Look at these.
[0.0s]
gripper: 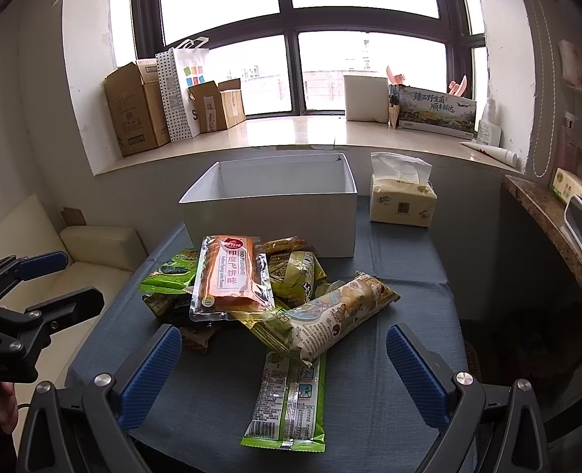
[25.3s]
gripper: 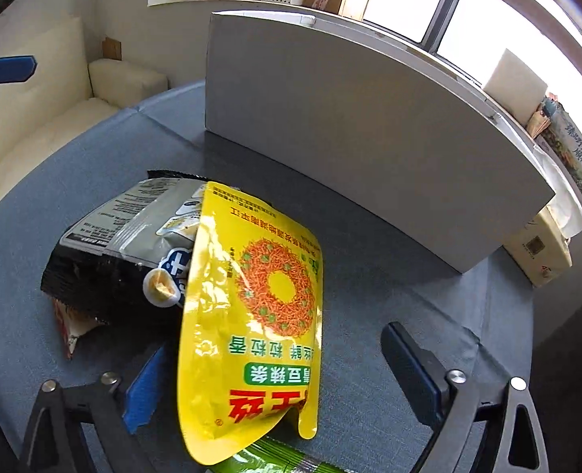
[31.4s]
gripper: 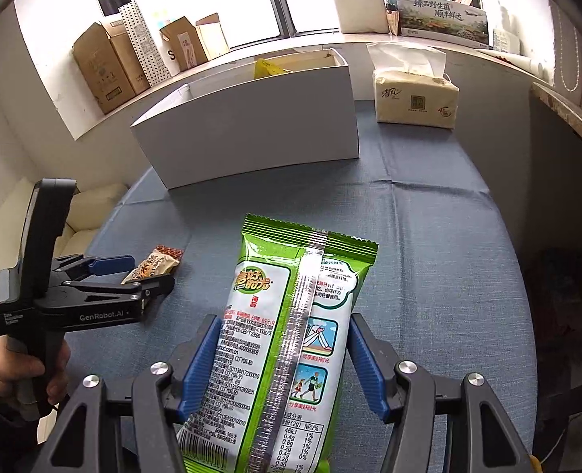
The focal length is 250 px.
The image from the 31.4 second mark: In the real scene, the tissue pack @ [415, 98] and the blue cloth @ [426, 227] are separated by 232 millimeters, point to point.
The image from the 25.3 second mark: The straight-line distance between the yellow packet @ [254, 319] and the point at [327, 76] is 150 millimeters.
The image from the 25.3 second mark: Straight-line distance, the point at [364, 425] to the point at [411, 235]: 152 millimeters.
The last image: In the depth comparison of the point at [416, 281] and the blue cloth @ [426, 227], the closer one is the point at [416, 281].
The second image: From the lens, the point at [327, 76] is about 137 millimeters away.
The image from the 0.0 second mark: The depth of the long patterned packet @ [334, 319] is 246 millimeters.
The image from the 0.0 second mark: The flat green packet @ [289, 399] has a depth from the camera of 208 millimeters.
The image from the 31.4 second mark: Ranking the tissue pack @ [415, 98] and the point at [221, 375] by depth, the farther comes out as the tissue pack @ [415, 98].
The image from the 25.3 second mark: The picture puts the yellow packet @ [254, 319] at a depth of 94 millimeters.
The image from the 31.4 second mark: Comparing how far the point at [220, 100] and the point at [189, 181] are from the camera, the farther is the point at [189, 181].
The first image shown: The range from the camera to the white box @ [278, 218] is 386 millimeters.
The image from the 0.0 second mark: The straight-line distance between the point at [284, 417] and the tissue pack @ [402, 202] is 423 millimeters.
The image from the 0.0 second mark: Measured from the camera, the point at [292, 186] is 564 millimeters away.
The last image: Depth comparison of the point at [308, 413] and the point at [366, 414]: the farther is the point at [366, 414].
